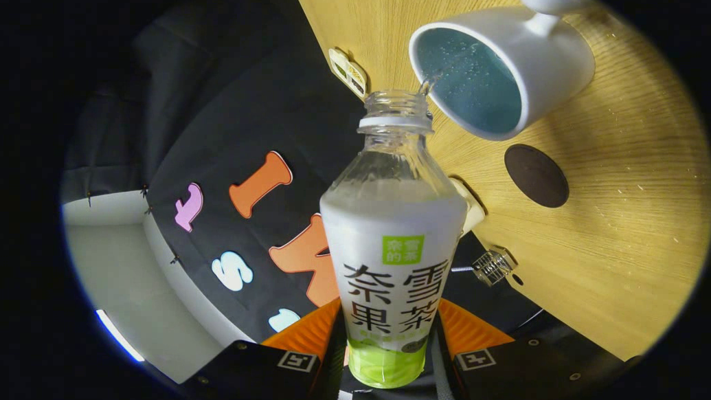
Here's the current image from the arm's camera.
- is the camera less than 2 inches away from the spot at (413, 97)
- Nope
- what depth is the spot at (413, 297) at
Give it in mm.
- 83 millimeters
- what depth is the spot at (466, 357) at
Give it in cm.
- 5.9 centimeters
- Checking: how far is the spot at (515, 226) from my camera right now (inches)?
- 16.3 inches
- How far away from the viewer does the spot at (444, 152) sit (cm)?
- 46.8 centimeters
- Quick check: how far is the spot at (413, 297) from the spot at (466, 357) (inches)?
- 1.5 inches
